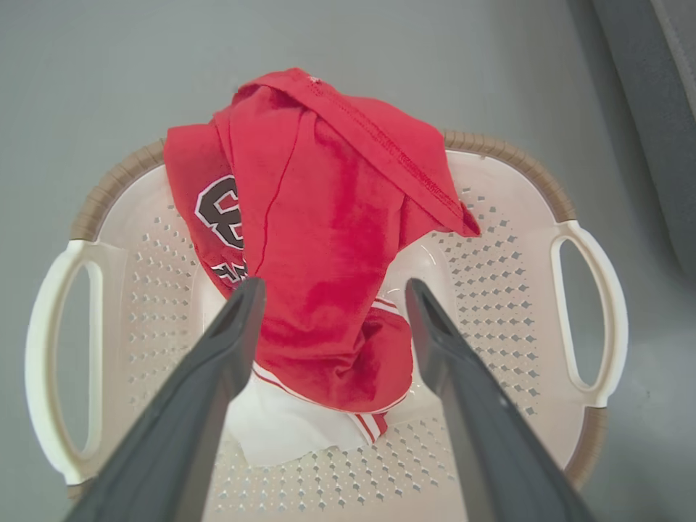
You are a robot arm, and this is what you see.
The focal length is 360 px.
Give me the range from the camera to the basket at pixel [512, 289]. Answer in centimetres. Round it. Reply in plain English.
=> The basket at pixel [512, 289] has a depth from the camera of 27 centimeters.
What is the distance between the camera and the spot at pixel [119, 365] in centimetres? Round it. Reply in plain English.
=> From the lens, the spot at pixel [119, 365] is about 20 centimeters away.
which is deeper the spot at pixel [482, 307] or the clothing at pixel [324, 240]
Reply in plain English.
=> Looking at the spot at pixel [482, 307] and the clothing at pixel [324, 240], the one further back is the spot at pixel [482, 307].
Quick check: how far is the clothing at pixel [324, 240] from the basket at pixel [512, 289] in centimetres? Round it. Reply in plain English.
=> The vector from the clothing at pixel [324, 240] to the basket at pixel [512, 289] has a length of 15 centimeters.
